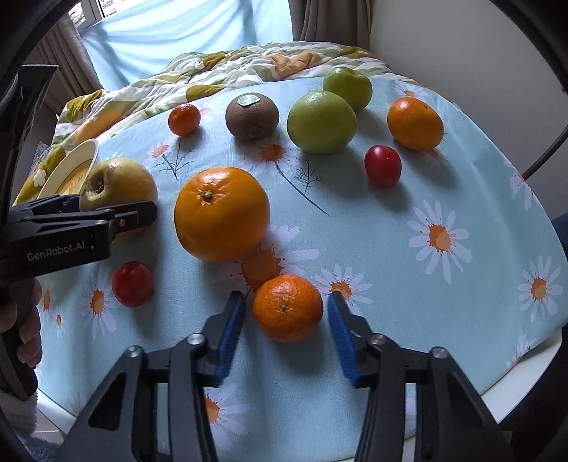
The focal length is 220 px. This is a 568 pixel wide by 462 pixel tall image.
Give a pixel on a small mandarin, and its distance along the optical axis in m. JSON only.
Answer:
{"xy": [288, 307], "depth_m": 0.098}

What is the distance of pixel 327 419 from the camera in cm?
9.5

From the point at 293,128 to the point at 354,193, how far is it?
0.069 m

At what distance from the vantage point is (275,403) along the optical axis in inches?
4.04

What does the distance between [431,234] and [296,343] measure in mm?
124

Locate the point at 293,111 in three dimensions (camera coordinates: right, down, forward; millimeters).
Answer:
(7, -102, 148)

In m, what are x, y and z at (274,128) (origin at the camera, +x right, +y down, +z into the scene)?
(-0.009, -0.105, 0.180)

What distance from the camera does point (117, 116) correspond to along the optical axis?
56.6 centimetres

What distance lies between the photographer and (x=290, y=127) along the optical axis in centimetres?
15.3

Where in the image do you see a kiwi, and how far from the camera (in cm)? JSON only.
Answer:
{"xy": [252, 114], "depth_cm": 16.2}

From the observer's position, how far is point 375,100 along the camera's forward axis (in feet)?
0.703

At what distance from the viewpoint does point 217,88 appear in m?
0.525

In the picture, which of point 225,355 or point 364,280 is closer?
point 225,355

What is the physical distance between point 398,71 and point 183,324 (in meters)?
1.206

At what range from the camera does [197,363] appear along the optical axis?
0.220 ft

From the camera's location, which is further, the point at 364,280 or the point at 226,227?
the point at 364,280

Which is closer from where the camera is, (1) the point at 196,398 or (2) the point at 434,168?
(1) the point at 196,398

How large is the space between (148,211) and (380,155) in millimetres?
175

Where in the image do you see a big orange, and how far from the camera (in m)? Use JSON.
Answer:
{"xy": [222, 213], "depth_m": 0.105}

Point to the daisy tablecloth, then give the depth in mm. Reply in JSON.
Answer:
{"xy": [426, 199], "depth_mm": 151}

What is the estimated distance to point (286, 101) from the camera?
0.218 metres
